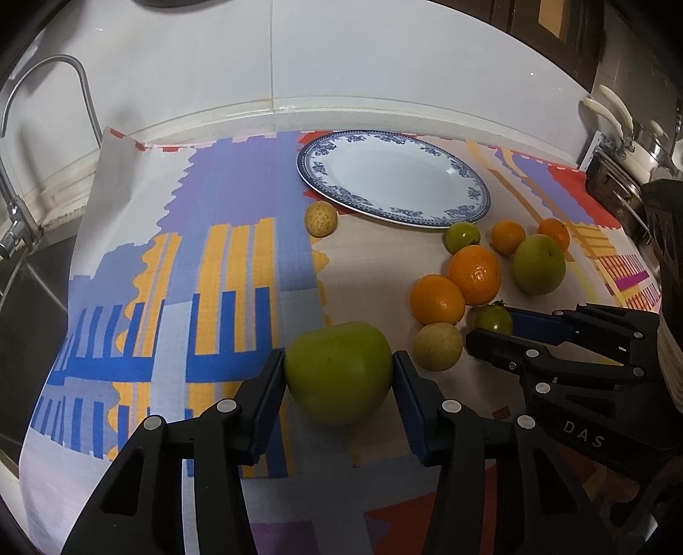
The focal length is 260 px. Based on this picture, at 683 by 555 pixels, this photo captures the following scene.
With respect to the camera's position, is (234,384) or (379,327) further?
(379,327)

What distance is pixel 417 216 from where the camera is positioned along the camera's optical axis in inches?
8.27

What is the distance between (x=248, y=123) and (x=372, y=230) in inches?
9.95

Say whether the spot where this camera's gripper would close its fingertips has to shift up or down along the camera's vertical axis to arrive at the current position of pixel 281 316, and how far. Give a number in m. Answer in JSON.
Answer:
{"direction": "up", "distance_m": 0.019}

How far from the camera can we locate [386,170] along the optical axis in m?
0.275

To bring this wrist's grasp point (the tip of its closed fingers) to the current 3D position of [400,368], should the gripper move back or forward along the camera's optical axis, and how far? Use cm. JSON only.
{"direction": "back", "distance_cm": 3.2}

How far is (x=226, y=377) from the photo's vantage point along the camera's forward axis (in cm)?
13.3

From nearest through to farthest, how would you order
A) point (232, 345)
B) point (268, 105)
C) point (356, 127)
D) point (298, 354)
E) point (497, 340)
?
1. point (298, 354)
2. point (497, 340)
3. point (232, 345)
4. point (268, 105)
5. point (356, 127)

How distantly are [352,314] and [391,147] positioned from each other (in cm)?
26.5

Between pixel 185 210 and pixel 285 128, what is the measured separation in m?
0.191

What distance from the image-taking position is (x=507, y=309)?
14.9 centimetres

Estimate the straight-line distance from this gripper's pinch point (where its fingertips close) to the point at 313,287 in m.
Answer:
0.058

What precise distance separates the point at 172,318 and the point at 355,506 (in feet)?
0.518

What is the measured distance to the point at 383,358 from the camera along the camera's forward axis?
9.9cm

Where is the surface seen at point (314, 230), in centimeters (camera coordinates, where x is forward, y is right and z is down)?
(19.2, -1.8, -4.5)

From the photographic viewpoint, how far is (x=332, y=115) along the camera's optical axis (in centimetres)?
31.0

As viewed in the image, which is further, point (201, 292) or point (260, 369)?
point (201, 292)

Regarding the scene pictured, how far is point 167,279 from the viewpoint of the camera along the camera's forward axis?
170 millimetres

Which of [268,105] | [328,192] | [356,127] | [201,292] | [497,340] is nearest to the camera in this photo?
[497,340]

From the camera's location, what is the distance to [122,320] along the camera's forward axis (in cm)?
14.5

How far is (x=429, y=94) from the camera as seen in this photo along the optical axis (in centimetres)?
30.3

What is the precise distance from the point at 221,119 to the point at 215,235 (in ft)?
0.715

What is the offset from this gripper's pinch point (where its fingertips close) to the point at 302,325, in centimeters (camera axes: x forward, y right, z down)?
(2.5, -2.2, -1.4)

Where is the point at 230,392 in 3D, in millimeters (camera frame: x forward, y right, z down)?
(128, -59, 56)

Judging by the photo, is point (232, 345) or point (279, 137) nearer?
point (232, 345)

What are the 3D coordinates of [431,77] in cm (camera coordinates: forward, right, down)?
(27.9, 14.0, -31.9)

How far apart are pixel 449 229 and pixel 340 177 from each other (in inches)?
4.95
